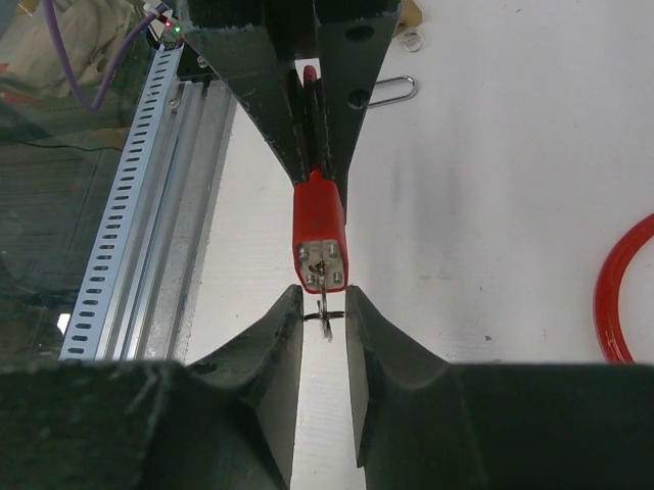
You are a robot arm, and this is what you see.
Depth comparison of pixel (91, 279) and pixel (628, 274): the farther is pixel (91, 279).
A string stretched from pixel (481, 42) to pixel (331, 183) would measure 30 centimetres.
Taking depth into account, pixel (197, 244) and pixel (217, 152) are 10 centimetres apart.
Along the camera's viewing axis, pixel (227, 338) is 32 centimetres out.
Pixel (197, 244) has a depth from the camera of 36 centimetres.
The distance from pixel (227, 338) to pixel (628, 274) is 29 centimetres.
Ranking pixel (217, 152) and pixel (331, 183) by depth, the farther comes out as pixel (217, 152).
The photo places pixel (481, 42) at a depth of 36 centimetres.
